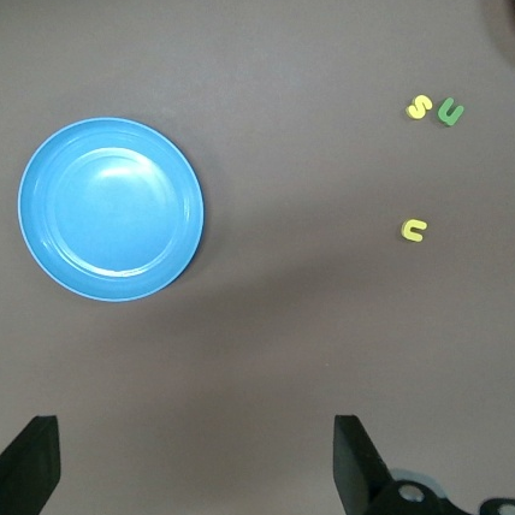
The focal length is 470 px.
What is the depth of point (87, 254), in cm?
52.3
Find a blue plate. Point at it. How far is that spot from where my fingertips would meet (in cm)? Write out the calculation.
Where the fingertips would meet: pixel (198, 425), depth ≈ 16.4 cm
Blue plate: pixel (110, 195), depth ≈ 51.2 cm
Ahead = object depth − fingertip depth = 51.2 − 16.4 = 34.8 cm
Right of the fingertips ≈ -11.9 cm
Down from the fingertips ≈ -12.1 cm
Total distance = √(ahead² + right² + down²) = √(34.8² + (-11.9)² + (-12.1)²) = 38.7 cm
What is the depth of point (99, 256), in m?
0.524
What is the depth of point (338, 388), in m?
0.567
